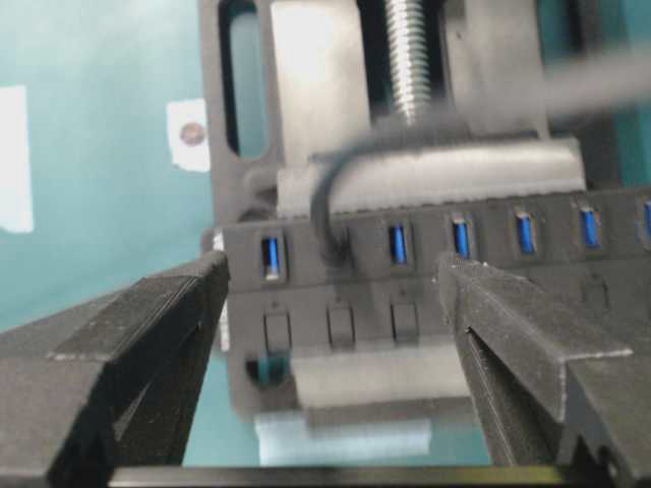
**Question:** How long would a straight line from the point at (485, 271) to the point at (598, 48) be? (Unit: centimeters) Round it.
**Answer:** ~17 centimeters

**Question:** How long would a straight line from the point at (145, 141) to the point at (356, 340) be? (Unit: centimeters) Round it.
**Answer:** ~13 centimeters

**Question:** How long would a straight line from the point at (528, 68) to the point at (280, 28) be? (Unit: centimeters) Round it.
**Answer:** ~9 centimeters

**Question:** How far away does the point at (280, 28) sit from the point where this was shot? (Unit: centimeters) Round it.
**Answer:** 25 centimeters or so.

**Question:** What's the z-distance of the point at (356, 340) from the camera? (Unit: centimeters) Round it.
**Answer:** Approximately 21 centimeters.

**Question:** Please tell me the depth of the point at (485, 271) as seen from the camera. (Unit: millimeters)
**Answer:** 136 millimeters or so.

